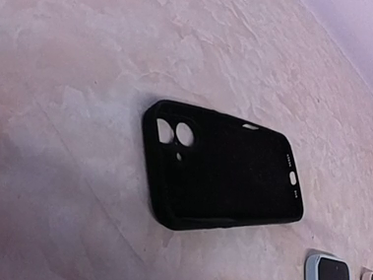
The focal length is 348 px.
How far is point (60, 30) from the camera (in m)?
0.172
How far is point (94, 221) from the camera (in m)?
0.161
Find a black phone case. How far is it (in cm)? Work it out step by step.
Location: (223, 179)
Edges: (218, 112), (227, 227)
Apparent size = √((227 − 218)² + (227 − 112)²) = 115 px
True size ≈ 7.9 cm
Distance = focal length × true size ÷ apparent size = 348 × 7.9 ÷ 115 = 23.9 cm
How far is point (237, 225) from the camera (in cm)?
22.4
